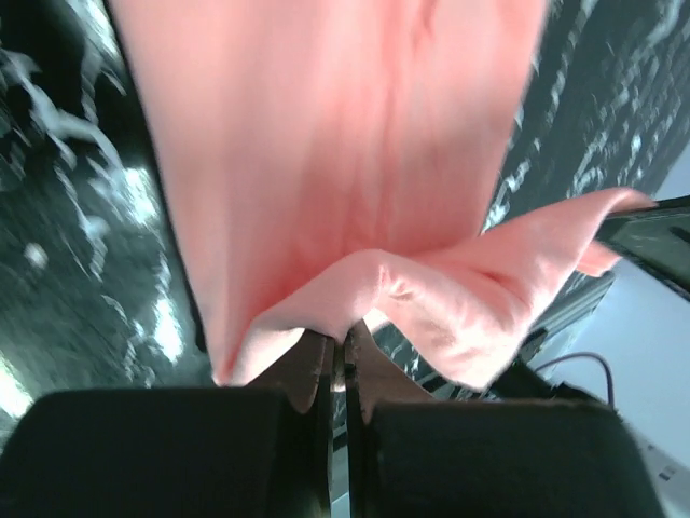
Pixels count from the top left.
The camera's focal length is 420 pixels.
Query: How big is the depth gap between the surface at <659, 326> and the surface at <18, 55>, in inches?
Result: 23.0
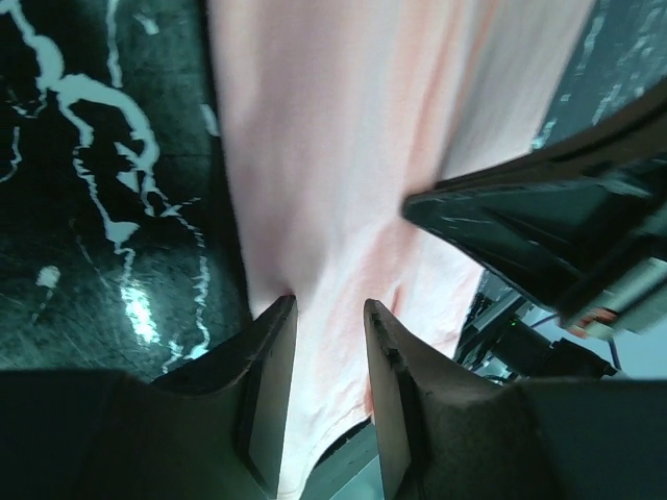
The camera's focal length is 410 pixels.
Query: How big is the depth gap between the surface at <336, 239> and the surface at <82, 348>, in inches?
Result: 1.8
